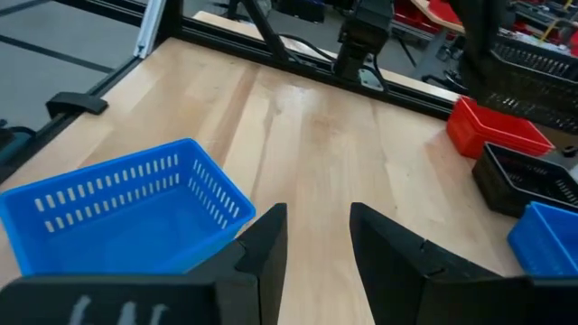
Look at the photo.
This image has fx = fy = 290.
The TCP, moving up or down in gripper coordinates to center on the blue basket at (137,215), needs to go 8.9 centimeters down.
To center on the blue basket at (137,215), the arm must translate left.
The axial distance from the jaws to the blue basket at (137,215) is 14.8 centimeters.
